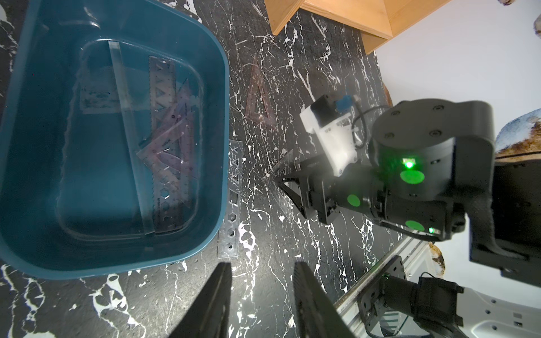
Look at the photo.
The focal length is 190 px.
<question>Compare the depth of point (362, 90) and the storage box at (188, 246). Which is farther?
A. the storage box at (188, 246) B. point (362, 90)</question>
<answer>B</answer>
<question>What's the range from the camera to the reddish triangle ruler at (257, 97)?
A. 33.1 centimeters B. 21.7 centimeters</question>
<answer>A</answer>
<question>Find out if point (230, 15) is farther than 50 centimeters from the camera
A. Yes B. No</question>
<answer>B</answer>
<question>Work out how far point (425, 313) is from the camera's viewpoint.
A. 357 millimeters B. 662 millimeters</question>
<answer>A</answer>
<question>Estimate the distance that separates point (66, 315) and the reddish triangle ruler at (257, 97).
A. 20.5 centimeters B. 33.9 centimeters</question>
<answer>B</answer>
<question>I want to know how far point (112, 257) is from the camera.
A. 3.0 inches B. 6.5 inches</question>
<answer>B</answer>
